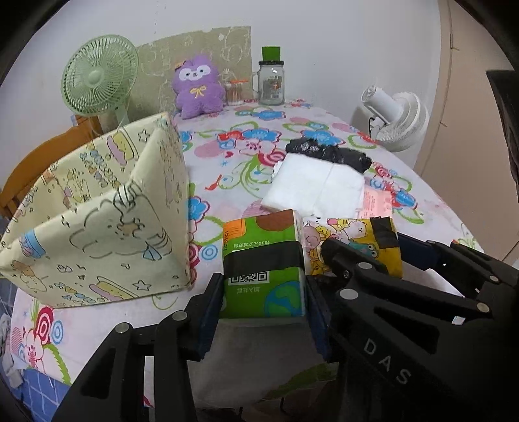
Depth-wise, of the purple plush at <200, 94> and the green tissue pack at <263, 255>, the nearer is the green tissue pack.
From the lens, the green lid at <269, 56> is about three hundred ninety-eight millimetres away.
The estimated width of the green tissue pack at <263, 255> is forty-eight millimetres.
